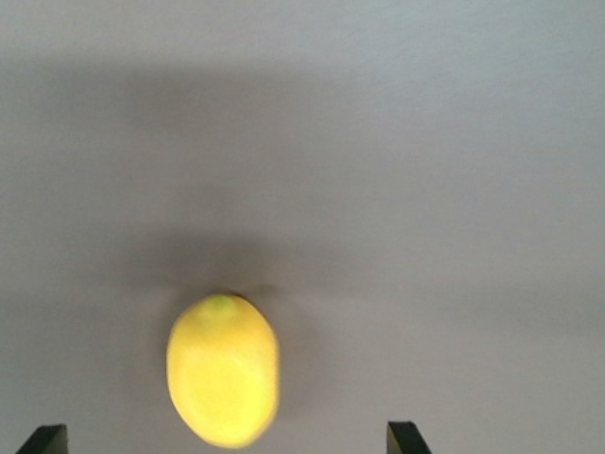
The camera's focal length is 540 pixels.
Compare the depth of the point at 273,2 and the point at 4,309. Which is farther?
The point at 4,309.

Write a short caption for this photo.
A lemon on a plain grey surface

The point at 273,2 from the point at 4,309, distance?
~24.7 cm.

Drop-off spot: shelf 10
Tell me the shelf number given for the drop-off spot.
The drop-off spot is shelf 10.

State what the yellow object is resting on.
A plain grey surface

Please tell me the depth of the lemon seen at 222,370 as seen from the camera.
~28.1 cm.

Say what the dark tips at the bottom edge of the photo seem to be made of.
Dark plastic or rubber

